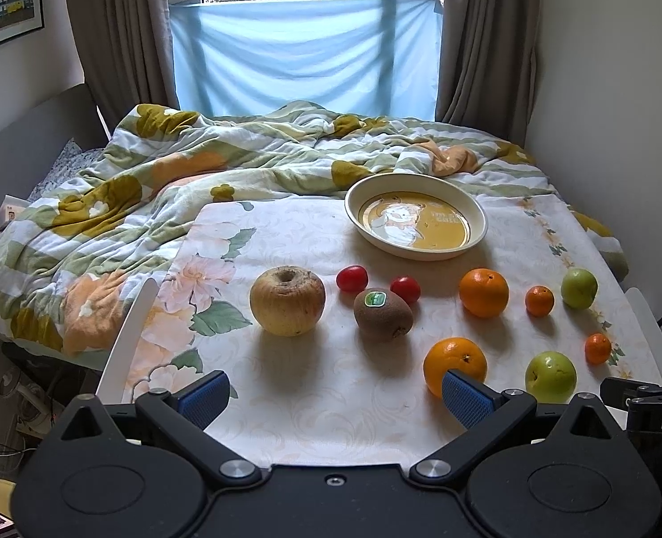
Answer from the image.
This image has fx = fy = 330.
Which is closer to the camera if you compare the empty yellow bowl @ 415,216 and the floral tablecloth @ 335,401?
The floral tablecloth.
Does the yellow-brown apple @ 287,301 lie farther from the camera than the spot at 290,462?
Yes.
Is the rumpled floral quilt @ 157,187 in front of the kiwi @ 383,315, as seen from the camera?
No.
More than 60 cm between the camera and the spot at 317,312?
No.
